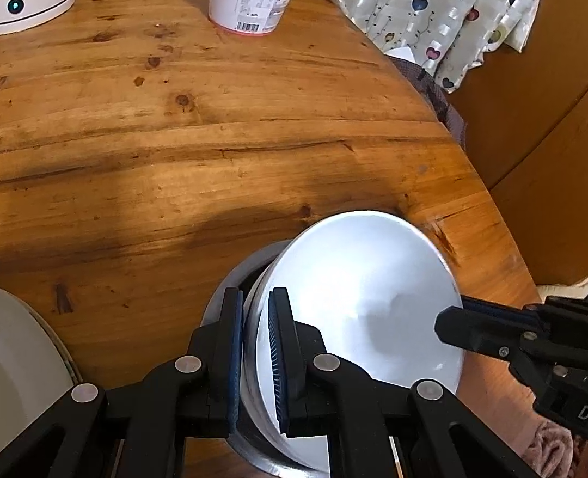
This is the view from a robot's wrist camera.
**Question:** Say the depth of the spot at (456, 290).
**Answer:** approx. 156mm

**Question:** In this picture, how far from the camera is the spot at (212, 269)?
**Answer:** approx. 201mm

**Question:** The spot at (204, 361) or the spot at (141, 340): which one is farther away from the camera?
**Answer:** the spot at (141, 340)

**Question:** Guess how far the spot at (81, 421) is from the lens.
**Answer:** approx. 54mm

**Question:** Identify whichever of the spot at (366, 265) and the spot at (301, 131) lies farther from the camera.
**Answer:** the spot at (301, 131)

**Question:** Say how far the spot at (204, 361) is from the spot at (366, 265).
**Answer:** approx. 105mm

